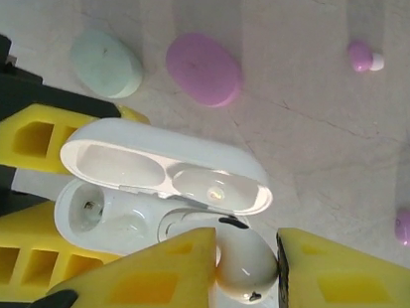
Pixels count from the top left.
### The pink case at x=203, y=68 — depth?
Approx. 27.4 cm.

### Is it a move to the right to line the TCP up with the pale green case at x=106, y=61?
No.

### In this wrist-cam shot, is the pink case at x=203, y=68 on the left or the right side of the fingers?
Left.

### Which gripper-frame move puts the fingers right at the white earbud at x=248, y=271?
Right: 0.0 cm, then down: 0.1 cm, then back: 0.5 cm.

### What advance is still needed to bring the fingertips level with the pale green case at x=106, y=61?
Approx. 20.8 cm.

